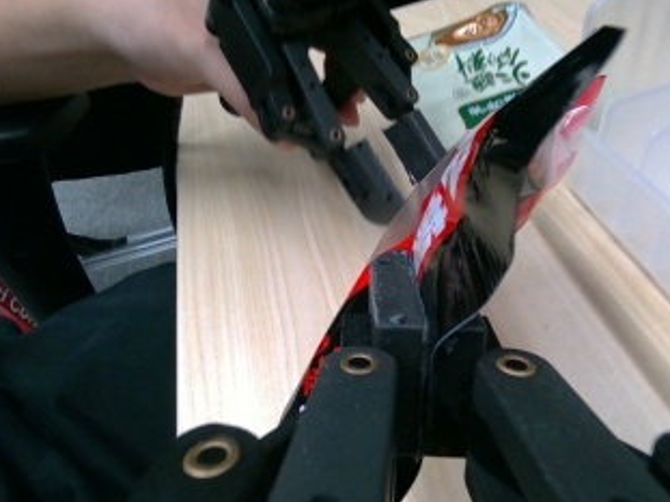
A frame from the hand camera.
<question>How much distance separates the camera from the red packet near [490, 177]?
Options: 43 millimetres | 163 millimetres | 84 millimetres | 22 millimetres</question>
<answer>84 millimetres</answer>
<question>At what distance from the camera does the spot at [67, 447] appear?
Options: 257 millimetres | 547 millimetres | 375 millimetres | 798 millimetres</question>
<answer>257 millimetres</answer>
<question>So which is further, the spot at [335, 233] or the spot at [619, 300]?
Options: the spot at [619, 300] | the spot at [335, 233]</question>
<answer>the spot at [335, 233]</answer>
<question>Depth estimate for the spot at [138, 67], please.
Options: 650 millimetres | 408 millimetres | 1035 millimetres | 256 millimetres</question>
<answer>256 millimetres</answer>
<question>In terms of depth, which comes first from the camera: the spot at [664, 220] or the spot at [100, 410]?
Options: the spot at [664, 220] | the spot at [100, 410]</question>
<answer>the spot at [664, 220]</answer>
